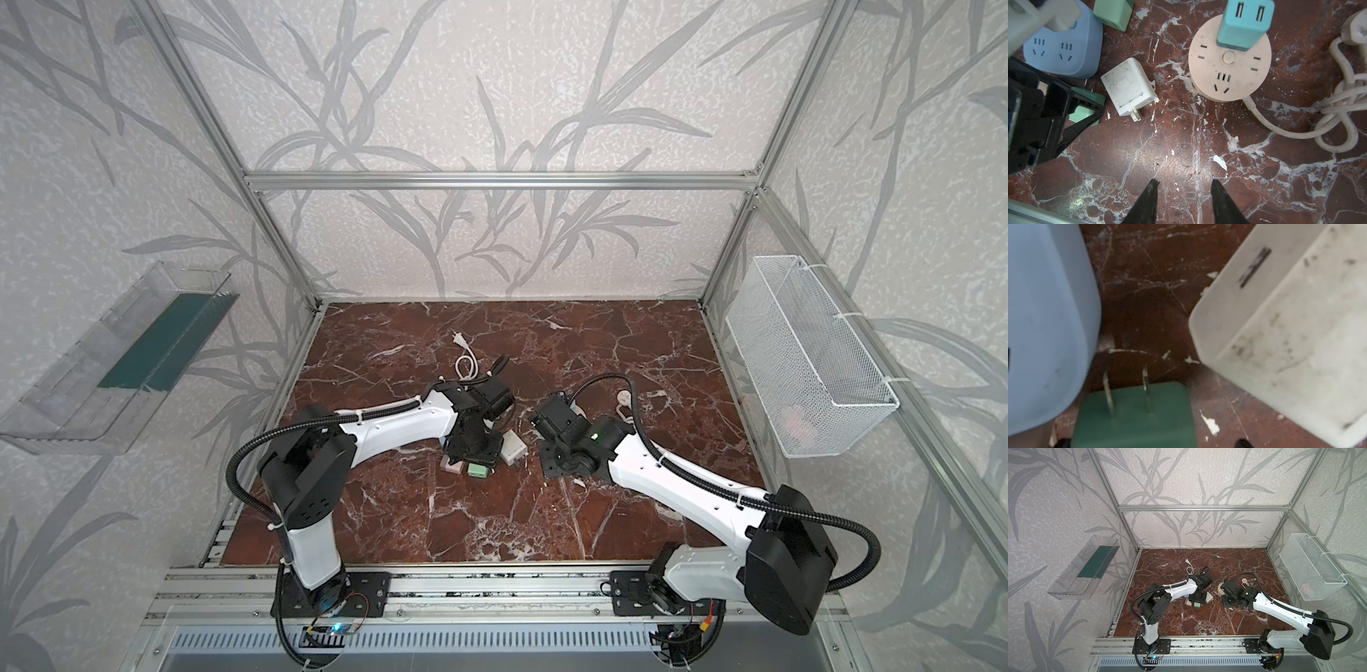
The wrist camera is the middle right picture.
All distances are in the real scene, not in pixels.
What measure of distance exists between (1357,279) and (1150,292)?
0.058 m

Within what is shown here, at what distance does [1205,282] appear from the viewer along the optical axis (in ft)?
0.310

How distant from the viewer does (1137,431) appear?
90 mm

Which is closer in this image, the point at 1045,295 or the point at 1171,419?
the point at 1045,295

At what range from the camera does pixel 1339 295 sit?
68 mm

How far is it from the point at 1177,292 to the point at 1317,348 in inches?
1.77

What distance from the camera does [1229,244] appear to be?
0.090 metres

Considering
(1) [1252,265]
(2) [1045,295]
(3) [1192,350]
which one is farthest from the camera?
(3) [1192,350]

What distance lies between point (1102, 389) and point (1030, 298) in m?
0.058

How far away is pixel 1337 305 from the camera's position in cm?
6.9

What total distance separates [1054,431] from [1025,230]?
0.086 meters

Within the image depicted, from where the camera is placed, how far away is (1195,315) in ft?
0.308

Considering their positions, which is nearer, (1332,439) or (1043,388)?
(1043,388)

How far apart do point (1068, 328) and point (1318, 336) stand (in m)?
0.062

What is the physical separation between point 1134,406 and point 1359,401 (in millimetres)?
68

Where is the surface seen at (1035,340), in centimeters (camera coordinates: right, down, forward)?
(-3.7, 0.1, 6.2)

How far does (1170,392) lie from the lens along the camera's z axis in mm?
103

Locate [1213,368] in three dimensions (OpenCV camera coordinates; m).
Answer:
(0.006, 0.008, 0.075)

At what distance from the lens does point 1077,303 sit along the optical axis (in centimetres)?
6.2

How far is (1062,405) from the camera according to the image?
2.86 inches

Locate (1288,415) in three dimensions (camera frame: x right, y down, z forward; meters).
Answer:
(0.029, 0.021, 0.086)

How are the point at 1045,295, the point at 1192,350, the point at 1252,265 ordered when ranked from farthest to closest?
the point at 1192,350, the point at 1252,265, the point at 1045,295

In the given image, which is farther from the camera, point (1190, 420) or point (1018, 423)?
point (1190, 420)
